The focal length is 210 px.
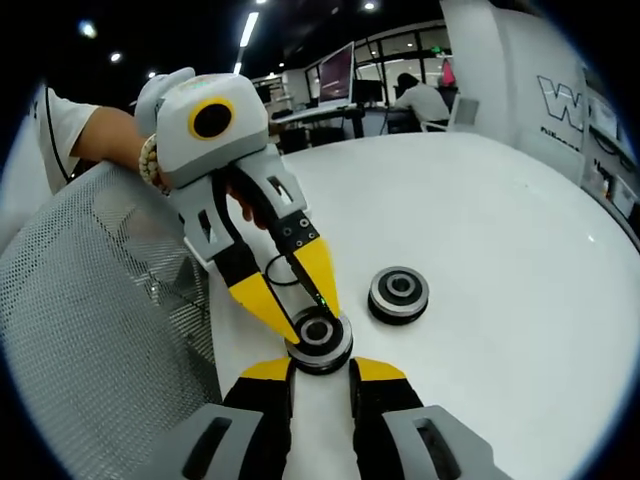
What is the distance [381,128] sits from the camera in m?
1.703

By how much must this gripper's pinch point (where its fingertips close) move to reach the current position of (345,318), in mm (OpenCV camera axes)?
(10, -21, 2)

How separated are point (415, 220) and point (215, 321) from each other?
23.2 cm

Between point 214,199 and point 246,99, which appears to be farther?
point 214,199

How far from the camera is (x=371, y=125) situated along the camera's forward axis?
1735 millimetres

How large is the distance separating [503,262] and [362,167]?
0.300 meters

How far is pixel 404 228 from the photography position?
0.717ft

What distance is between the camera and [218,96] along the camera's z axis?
0.261 feet

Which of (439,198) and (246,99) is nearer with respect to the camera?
(246,99)

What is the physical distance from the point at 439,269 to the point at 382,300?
0.248ft

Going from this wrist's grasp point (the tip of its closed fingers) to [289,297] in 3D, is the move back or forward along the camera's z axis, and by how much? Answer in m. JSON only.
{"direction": "forward", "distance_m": 0.045}

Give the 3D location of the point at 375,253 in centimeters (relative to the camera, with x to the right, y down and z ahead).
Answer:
(5.0, 0.0, 19.6)

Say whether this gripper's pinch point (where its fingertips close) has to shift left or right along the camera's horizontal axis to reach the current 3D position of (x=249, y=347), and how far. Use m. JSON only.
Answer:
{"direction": "left", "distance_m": 0.058}

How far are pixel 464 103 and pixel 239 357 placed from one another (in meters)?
2.103

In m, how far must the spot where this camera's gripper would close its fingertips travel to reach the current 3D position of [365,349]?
0.024

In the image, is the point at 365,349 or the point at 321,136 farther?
the point at 321,136

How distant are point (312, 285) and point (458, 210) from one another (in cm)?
22.9

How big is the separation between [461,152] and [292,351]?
0.630 metres

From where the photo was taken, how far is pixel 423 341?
12.4 cm

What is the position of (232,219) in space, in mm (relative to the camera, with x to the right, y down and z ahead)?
(-133, -50, 289)

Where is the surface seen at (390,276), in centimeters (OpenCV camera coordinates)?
(4.8, 1.6, 14.4)

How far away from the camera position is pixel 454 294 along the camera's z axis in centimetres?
14.6

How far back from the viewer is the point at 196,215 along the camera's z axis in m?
0.115

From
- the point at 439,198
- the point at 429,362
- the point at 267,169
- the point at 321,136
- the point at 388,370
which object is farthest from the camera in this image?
the point at 321,136

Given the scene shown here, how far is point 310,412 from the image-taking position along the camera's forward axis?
0.100m

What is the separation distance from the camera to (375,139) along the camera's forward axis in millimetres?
573

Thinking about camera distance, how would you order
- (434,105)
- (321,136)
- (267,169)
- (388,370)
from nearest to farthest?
(388,370)
(267,169)
(434,105)
(321,136)
